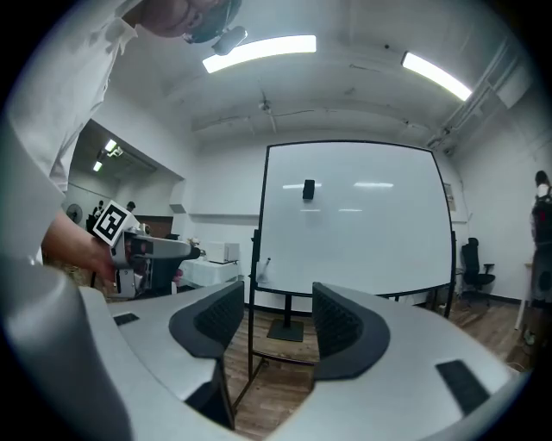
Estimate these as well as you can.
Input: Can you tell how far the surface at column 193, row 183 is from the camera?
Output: 241.7cm.
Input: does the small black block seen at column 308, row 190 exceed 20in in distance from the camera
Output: Yes.
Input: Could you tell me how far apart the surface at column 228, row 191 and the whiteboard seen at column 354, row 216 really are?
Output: 206.3cm.
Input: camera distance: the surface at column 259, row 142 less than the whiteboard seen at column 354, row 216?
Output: No.
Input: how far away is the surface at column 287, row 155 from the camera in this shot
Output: 78.5cm.
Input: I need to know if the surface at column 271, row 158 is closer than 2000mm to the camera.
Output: Yes.
